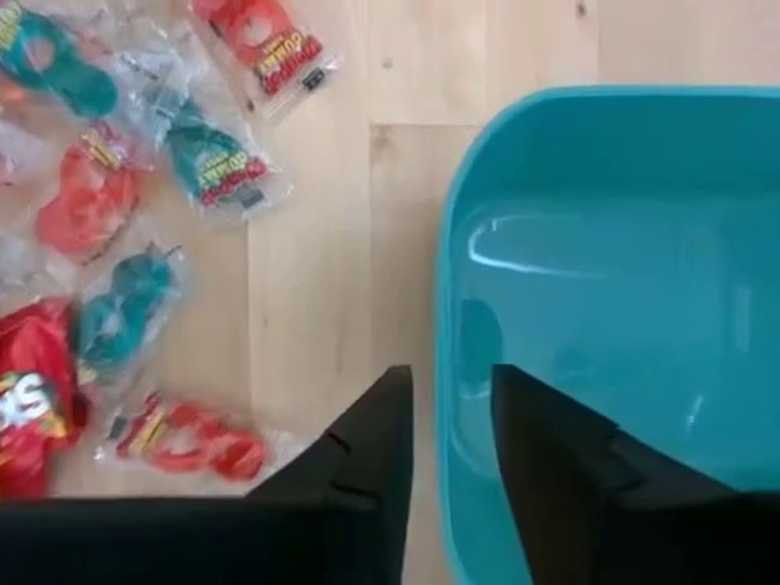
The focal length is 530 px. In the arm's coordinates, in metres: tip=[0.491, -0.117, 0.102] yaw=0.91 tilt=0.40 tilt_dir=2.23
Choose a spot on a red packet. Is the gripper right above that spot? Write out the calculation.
Red packet: pixel (34, 400)
Spot straight below the gripper: (398, 351)
Error right in the picture ≈ -0.127 m
Error up in the picture ≈ -0.015 m
Picture right, in the arm's axes = (cos(yaw), sin(yaw)) = (cos(0.91), sin(0.91)) = (0.614, 0.790)
Picture up, in the arm's axes = (-sin(yaw), cos(yaw)) = (-0.790, 0.614)
Move = error right × picture right + error up × picture up = -0.127 × (0.614, 0.790) + (-0.015) × (-0.790, 0.614) = (-0.066, -0.110) m
New position = tip + move = (0.491, -0.117) + (-0.066, -0.110) = (0.425, -0.227) m
Distance to move = √((-0.066)² + (-0.110)²) = 0.128 m
Lined up (within 0.02 m)? 0.128 ≥ 0.02, so no
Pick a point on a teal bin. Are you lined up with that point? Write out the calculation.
Teal bin: pixel (678, 249)
Spot straight below the gripper: (398, 351)
Error right in the picture ≈ 0.120 m
Error up in the picture ≈ 0.041 m
Picture right, in the arm's axes = (cos(yaw), sin(yaw)) = (cos(0.91), sin(0.91)) = (0.614, 0.790)
Picture up, in the arm's axes = (-sin(yaw), cos(yaw)) = (-0.790, 0.614)
Move = error right × picture right + error up × picture up = 0.120 × (0.614, 0.790) + 0.041 × (-0.790, 0.614) = (0.041, 0.120) m
New position = tip + move = (0.491, -0.117) + (0.041, 0.120) = (0.532, 0.003) m
Distance to move = √(0.041² + 0.120²) = 0.127 m
Lined up (within 0.02 m)? 0.127 ≥ 0.02, so no
